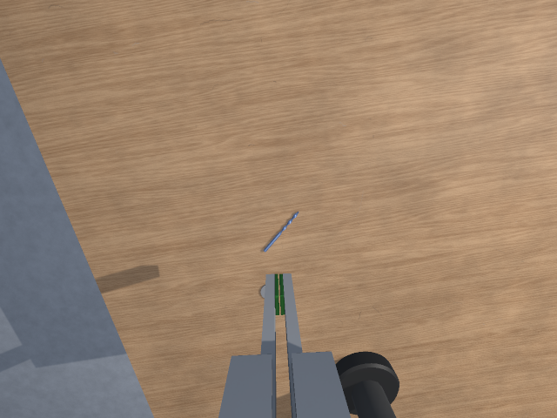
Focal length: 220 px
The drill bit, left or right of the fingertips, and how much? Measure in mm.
3 millimetres right
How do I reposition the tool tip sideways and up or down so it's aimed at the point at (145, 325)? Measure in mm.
163 millimetres left, then 118 millimetres down
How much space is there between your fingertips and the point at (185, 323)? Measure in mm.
188 millimetres
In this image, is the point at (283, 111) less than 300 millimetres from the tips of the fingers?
yes
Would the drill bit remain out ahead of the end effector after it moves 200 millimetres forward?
no
